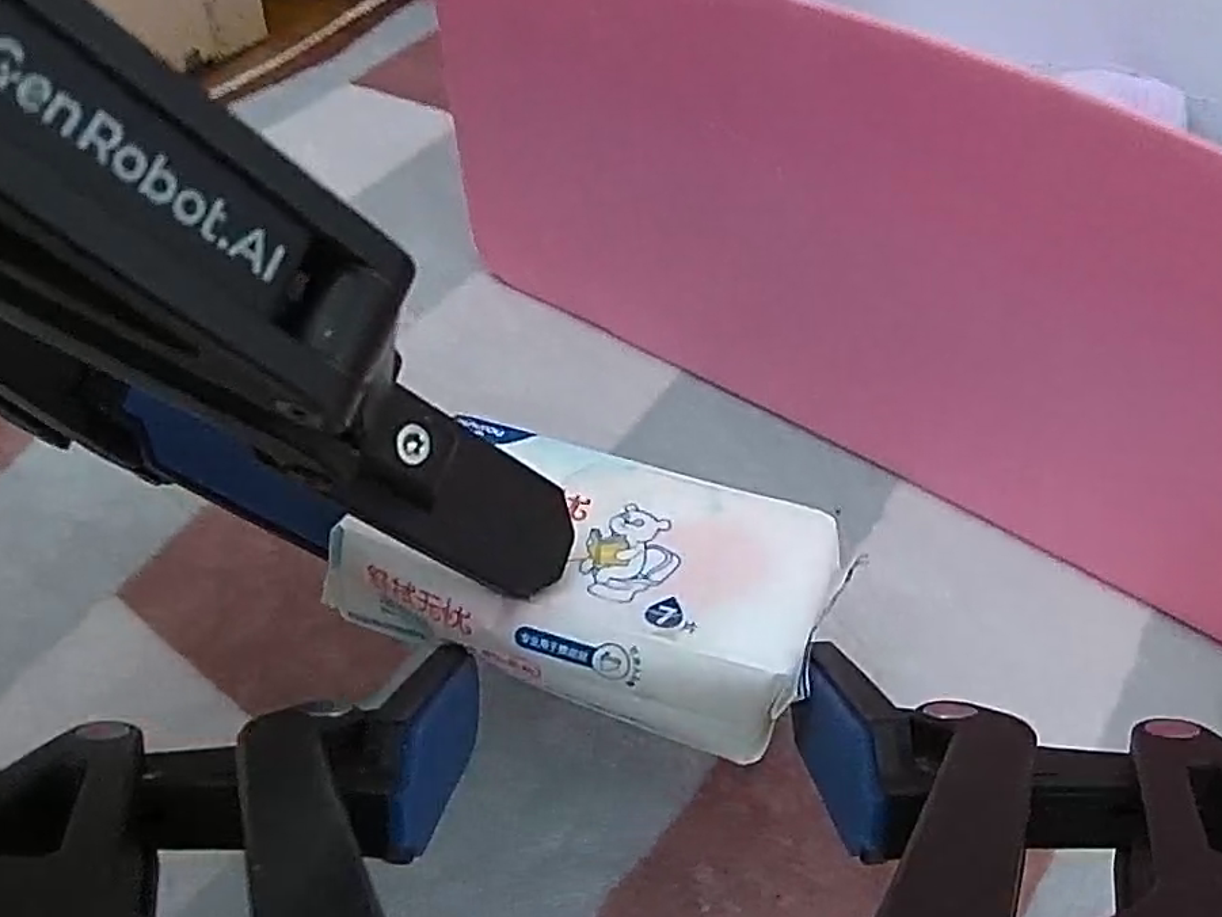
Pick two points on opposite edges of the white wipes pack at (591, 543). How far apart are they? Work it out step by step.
Actual size: about 3.4 cm
Endpoints: (539, 685), (623, 458)
Size in pixels = sqrt((623 - 539)^2 + (685 - 458)^2) = 242 px
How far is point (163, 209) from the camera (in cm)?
7.0
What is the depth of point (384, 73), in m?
0.378
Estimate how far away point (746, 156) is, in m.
0.192
